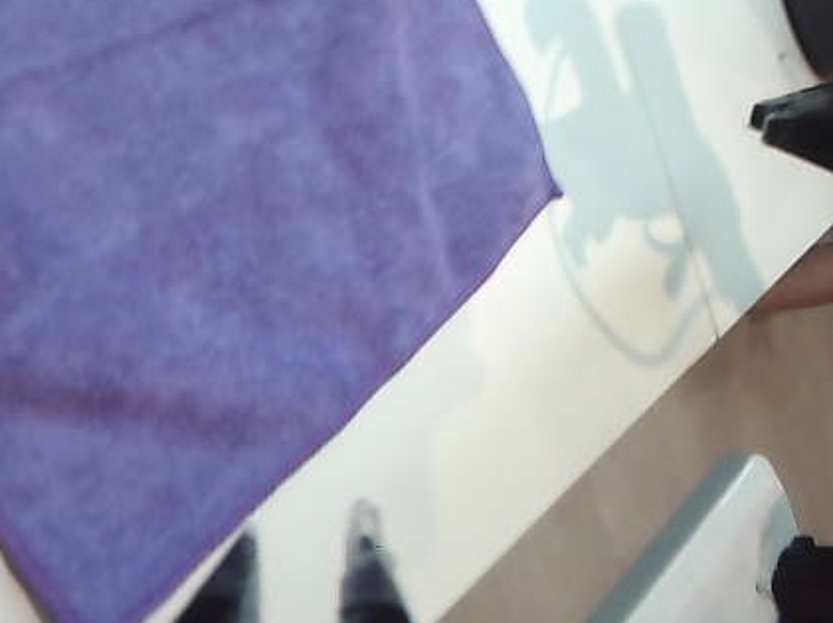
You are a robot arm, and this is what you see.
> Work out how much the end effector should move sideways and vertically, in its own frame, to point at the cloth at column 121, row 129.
Move 72 mm to the left and 28 mm down.
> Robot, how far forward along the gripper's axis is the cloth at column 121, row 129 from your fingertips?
Roughly 177 mm.
